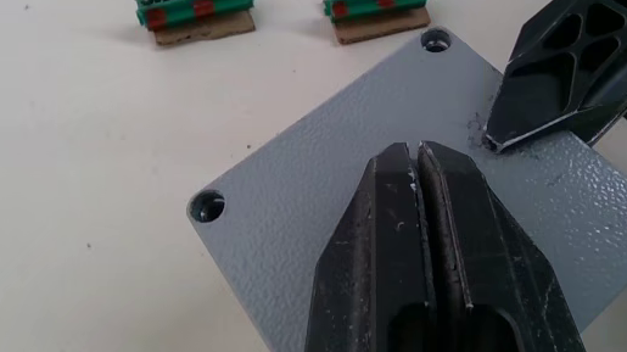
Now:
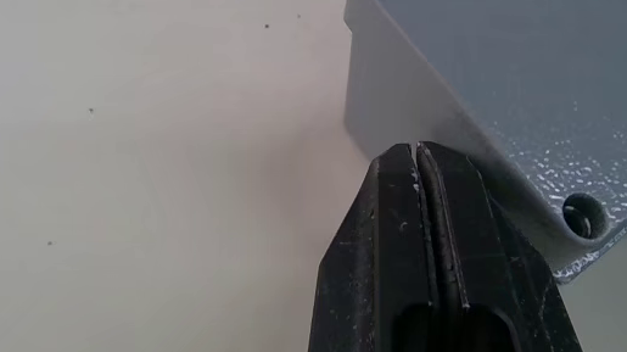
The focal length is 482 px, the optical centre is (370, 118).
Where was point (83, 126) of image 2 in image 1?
[81, 262]
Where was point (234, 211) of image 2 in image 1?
[219, 340]
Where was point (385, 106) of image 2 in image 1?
hidden
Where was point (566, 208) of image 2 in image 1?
on the gripper
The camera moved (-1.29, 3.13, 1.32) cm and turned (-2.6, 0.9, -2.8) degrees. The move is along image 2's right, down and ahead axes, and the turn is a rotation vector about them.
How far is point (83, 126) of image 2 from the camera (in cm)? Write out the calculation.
In image 1: (81, 262)
Lens distortion: small
With the camera's turn undone = (81, 262) rotated by (2.6, -0.9, 2.8) degrees = (68, 225)
Shift in y = 225 - 126 = 99 px
Pixels from centre = 225 - 118 = 107 px
Depth = (focal length × move down - pixels from centre × move ahead) / shift = (482 × 3.13 - 107 × 1.32) / 99 = (1508.66 - 141.24) / 99 = 1367.42 / 99 = 13.8 cm
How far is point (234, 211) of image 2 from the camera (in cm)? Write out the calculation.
In image 1: (219, 340)
Lens distortion: small
With the camera's turn undone = (219, 340) rotated by (2.6, -0.9, 2.8) degrees = (204, 307)
Shift in y = 307 - 211 = 96 px
Pixels from centre = 307 - 118 = 189 px
Depth = (focal length × move down - pixels from centre × move ahead) / shift = (482 × 3.13 - 189 × 1.32) / 96 = (1508.66 - 249.48) / 96 = 1259.18 / 96 = 13.1 cm
